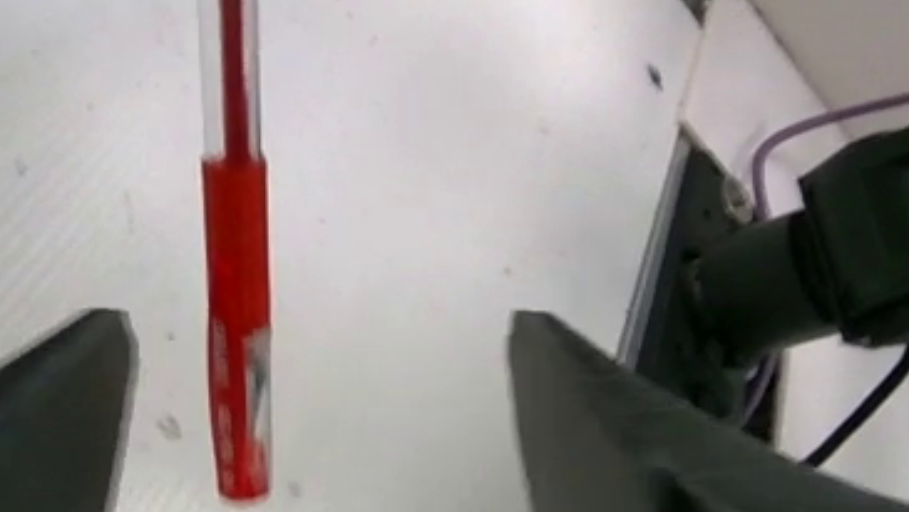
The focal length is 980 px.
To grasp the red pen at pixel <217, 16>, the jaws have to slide left.
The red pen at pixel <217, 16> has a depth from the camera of 143mm.
